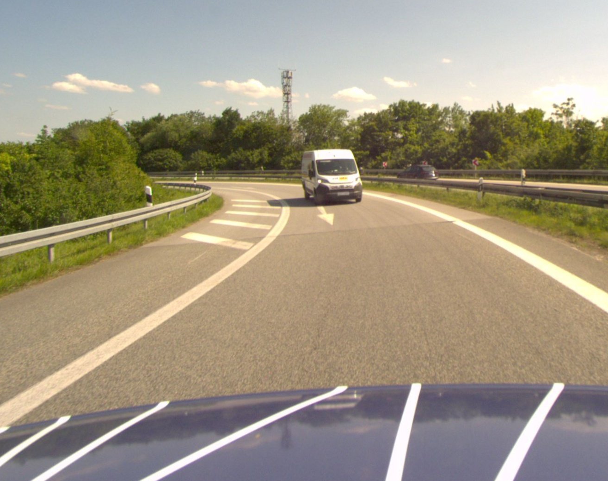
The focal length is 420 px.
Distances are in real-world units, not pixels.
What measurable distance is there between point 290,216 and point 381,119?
1749 inches

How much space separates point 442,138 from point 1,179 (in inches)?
1416

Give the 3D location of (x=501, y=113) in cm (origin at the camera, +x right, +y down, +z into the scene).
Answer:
(1921, -1214, 3682)

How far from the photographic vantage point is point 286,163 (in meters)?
66.7

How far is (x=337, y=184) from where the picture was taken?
59.0 ft

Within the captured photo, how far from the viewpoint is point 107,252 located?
10.5 meters

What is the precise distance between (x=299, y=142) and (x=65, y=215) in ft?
198

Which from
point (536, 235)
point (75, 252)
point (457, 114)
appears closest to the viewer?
point (536, 235)

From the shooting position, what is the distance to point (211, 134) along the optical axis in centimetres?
8465

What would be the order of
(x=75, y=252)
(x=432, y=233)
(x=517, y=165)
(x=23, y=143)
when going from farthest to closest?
1. (x=517, y=165)
2. (x=23, y=143)
3. (x=75, y=252)
4. (x=432, y=233)

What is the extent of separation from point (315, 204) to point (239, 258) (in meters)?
11.4

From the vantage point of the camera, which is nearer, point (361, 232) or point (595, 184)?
point (361, 232)

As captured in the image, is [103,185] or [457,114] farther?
[457,114]

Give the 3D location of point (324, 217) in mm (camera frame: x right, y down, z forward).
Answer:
(836, -790, 14917)

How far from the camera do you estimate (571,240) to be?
24.0ft

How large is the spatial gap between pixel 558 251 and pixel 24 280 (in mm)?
8988

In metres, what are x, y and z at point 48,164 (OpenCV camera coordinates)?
(-10.45, -3.48, 21.41)

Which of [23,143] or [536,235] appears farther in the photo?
[23,143]

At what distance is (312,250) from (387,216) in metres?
5.19

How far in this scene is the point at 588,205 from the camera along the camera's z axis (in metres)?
8.33

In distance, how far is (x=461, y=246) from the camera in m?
8.11

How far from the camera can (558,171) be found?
23.3m

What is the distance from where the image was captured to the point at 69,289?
811 cm
